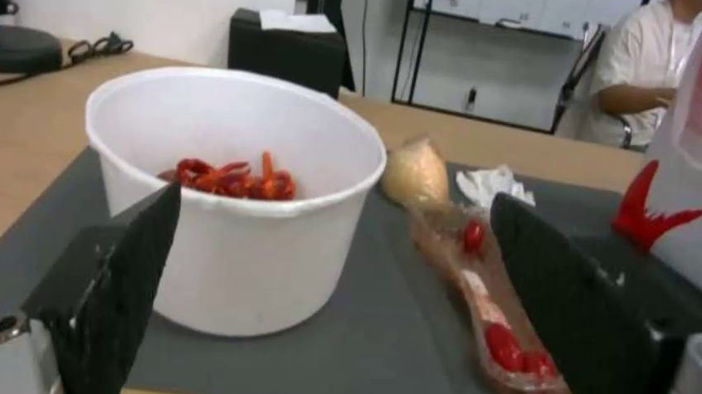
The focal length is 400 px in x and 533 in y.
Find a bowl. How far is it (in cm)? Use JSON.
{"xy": [255, 265], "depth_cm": 24.4}
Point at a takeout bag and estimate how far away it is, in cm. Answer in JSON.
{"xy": [659, 216], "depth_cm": 46.6}
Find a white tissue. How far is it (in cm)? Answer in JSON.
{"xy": [479, 185], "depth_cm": 54.5}
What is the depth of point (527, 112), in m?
3.196
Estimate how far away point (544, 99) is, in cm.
315.8
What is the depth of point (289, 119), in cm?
41.2
